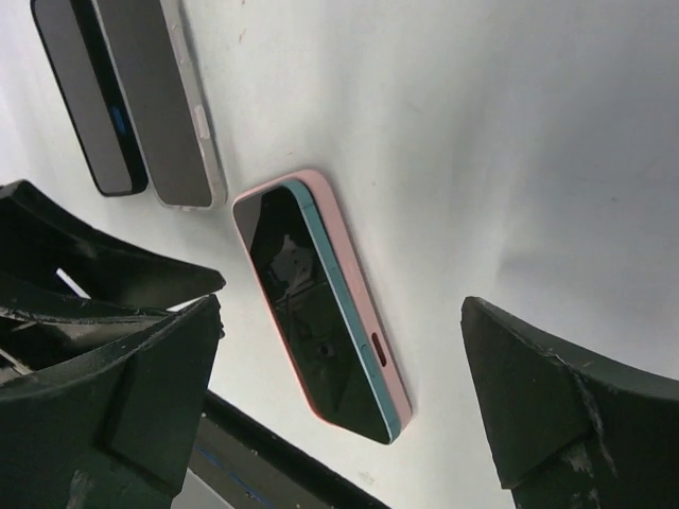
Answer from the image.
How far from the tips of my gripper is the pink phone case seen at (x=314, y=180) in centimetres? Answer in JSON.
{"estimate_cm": 7.3}

